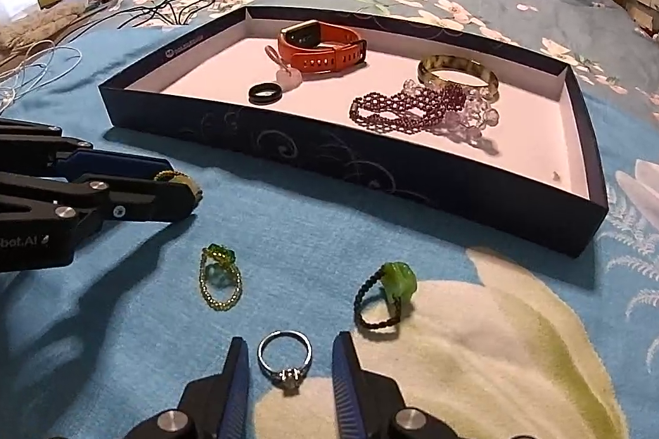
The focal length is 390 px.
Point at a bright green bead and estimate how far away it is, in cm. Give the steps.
Position in the image: (399, 282)
Endpoints: (399, 261), (399, 302)
Span in the image = 302 − 261 = 41 px
Real span ≈ 1.5 cm
Distance from the camera = focal length × real span / span in the image = 390 × 1.5 / 41 = 14.3 cm
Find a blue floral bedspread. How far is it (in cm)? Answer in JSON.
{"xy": [554, 362], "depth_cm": 11.4}
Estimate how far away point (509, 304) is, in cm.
13.1
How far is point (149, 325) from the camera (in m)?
0.14
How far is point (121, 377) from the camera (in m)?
0.13
